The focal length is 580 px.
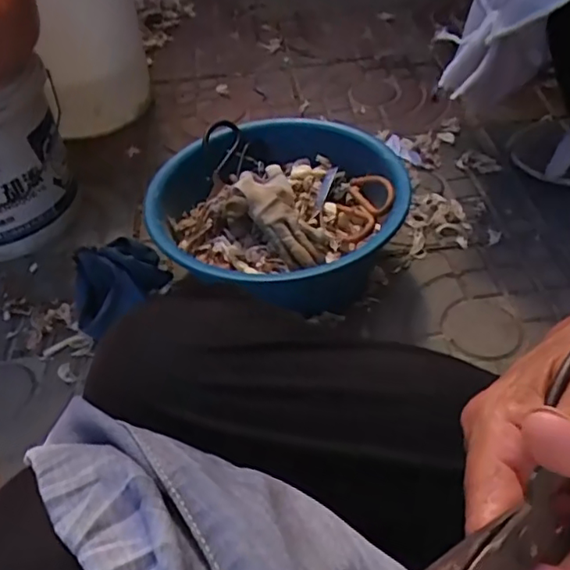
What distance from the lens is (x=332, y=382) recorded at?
0.282 metres

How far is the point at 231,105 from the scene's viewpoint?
1.070 metres

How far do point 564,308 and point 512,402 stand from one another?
0.581 m

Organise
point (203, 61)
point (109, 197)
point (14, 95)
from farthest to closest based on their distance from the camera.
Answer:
point (203, 61)
point (109, 197)
point (14, 95)

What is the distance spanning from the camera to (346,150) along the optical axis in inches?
32.19

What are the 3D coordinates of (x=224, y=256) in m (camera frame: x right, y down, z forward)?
(-0.077, -0.036, 0.735)

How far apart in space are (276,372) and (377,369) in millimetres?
54

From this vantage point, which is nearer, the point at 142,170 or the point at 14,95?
the point at 14,95

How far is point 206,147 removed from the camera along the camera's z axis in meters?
0.791

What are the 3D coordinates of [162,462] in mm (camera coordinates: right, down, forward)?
(-50, 73, 236)

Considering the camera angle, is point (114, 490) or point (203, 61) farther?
point (203, 61)

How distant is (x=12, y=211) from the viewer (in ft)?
2.687

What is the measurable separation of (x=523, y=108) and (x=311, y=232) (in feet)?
1.569

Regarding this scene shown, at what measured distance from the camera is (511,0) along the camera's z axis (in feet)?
1.938

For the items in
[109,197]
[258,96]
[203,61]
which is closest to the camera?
[109,197]

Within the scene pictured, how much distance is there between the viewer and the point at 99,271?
0.741 meters

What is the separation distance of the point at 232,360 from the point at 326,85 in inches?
35.89

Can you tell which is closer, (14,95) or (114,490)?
(114,490)

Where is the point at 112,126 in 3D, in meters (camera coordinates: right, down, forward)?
(-0.308, -0.284, 1.030)

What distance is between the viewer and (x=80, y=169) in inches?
38.91

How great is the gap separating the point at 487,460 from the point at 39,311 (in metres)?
0.713

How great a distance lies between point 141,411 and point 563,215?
0.726m

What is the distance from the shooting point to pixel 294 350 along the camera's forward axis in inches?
11.48
